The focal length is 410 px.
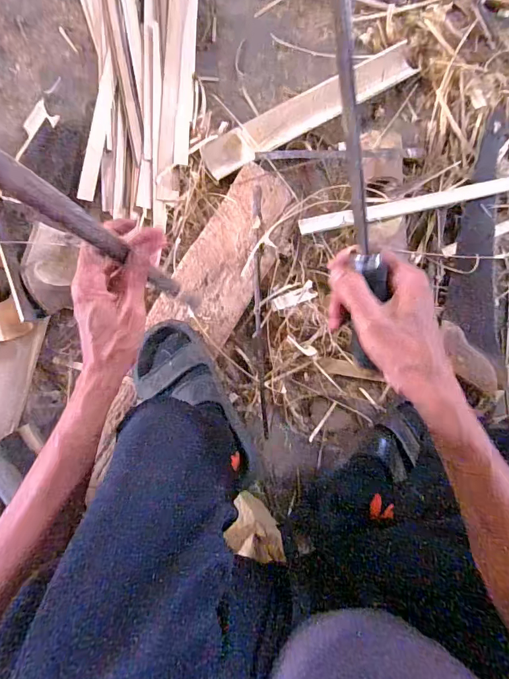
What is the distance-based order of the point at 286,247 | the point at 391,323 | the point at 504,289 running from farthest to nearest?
the point at 504,289 > the point at 286,247 > the point at 391,323

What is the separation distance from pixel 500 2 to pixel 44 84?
0.784 m

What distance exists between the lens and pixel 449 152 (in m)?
0.646

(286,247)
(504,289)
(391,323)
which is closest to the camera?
(391,323)

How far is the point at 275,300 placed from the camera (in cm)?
62.5

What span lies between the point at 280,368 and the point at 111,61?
55.3 cm

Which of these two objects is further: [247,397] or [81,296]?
[247,397]

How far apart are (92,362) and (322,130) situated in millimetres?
530

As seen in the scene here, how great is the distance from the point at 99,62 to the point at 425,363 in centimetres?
67.3

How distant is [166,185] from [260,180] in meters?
0.147

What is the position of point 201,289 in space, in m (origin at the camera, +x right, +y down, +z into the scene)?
(-0.079, -0.078, 0.603)

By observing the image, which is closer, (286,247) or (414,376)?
(414,376)

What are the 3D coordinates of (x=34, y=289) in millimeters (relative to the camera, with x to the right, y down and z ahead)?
(-309, -74, 574)

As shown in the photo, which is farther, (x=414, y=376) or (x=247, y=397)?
(x=247, y=397)

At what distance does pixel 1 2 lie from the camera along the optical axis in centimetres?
62.9

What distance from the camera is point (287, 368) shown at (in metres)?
0.642

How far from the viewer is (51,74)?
2.072ft

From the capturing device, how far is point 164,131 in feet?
2.011

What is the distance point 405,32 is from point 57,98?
0.581m

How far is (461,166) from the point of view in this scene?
2.073ft

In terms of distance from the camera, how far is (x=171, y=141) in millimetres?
613

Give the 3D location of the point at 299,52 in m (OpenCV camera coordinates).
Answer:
(0.076, -0.484, 0.645)

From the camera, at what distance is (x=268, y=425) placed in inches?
25.31
